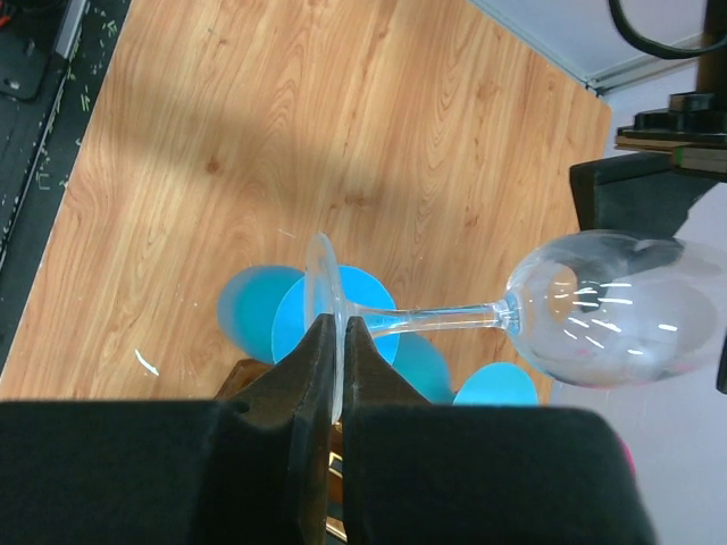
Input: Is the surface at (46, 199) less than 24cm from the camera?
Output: no
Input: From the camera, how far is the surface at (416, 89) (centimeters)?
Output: It's roughly 57.1cm from the lens.
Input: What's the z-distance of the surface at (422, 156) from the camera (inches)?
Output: Maybe 22.8in.
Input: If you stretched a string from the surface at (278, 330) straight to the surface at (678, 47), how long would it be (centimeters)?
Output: About 77.5cm apart.
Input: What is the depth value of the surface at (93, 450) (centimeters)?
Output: Somewhere near 3.2cm.
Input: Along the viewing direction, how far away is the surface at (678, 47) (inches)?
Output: I'd say 26.1in.
